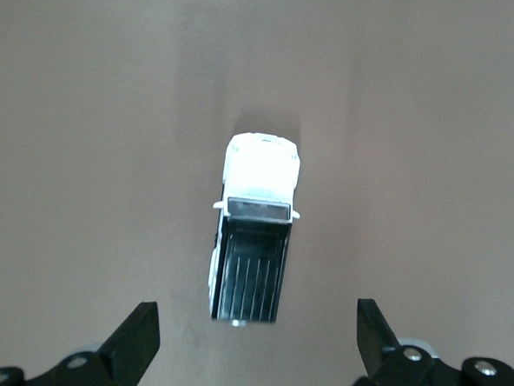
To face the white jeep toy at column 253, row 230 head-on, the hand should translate 0.6 centimetres left and 2.7 centimetres up.
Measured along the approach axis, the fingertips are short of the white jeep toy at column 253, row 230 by 4.9 centimetres.
